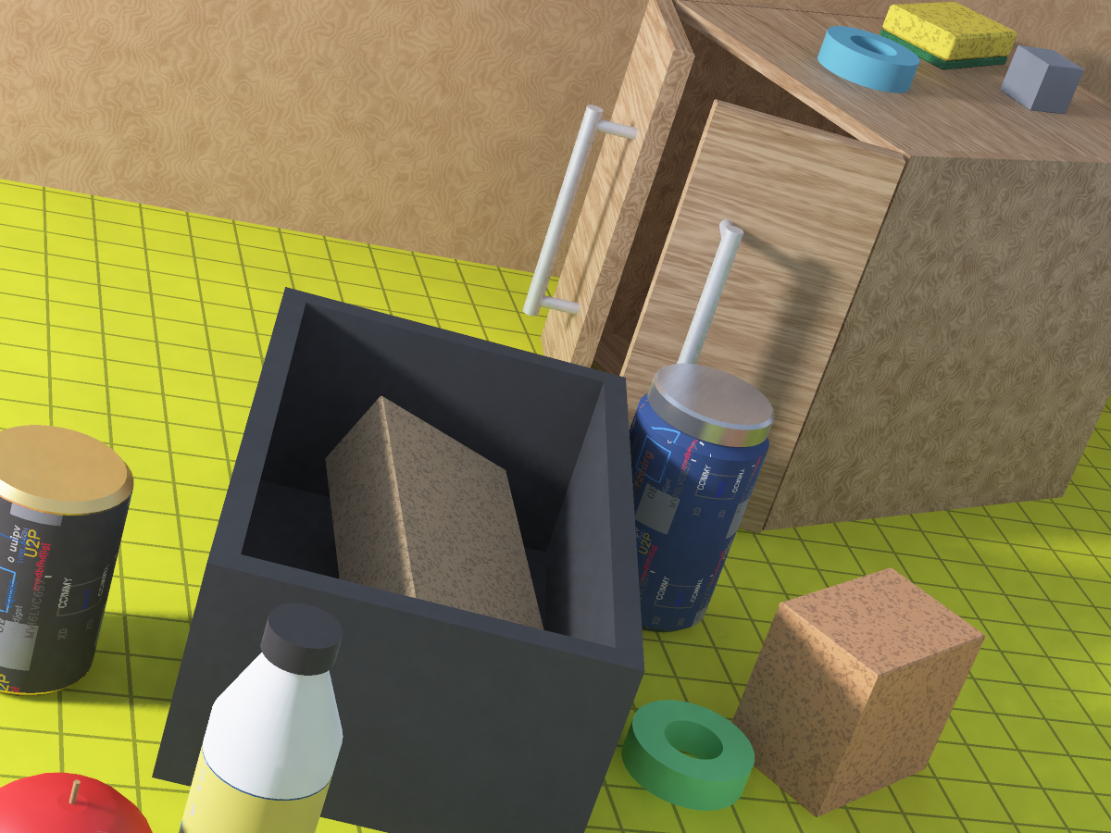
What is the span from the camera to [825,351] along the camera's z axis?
129.9 centimetres

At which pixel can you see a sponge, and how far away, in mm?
(948, 34), 1444 mm

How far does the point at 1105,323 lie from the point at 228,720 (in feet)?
2.702

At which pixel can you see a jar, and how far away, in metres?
(692, 485), 1.169 metres

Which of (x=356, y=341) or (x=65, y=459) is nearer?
(x=65, y=459)

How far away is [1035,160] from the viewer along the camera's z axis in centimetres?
132.1

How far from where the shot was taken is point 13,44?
1.453 m

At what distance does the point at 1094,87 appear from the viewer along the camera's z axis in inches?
65.11

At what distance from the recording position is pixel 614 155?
55.58 inches

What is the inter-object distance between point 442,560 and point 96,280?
0.451 metres

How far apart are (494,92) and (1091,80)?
1.545 feet

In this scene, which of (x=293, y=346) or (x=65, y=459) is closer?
(x=65, y=459)

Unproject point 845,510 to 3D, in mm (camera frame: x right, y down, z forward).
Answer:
(192, 62, 1407)

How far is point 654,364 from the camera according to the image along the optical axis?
1.304 meters

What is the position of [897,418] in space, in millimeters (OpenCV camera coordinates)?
(222, 2, 1385)

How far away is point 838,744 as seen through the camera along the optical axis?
108.8 centimetres

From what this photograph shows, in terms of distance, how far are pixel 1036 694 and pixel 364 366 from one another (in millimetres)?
452

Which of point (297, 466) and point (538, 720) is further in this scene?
point (297, 466)

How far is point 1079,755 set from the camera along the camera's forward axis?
48.72 inches
